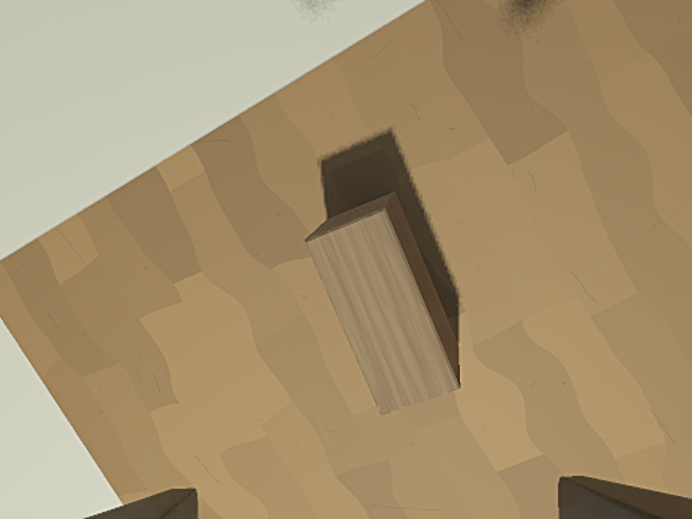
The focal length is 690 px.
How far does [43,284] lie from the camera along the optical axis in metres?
0.37

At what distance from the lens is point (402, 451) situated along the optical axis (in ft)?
1.19

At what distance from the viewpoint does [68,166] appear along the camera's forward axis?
1.172 ft

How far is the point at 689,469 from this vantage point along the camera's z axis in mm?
343

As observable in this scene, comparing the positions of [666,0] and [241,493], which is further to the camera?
[241,493]

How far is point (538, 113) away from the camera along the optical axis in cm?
31.7

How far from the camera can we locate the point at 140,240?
1.178ft

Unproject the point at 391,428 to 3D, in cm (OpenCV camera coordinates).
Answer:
(2.4, 8.9, 36.2)

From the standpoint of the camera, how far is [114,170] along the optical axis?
35.4 cm

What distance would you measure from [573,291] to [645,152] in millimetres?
73

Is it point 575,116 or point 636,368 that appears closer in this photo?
point 575,116

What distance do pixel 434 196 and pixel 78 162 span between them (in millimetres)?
182

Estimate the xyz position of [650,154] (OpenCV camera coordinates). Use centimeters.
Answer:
(14.0, -4.8, 31.4)

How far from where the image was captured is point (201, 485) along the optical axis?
0.39m

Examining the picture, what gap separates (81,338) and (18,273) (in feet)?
0.16

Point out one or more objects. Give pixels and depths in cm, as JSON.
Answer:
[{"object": "block", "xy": [387, 303], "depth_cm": 28.8}]

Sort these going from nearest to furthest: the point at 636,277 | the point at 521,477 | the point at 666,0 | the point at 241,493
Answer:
the point at 666,0
the point at 636,277
the point at 521,477
the point at 241,493

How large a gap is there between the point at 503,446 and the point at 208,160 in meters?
0.21
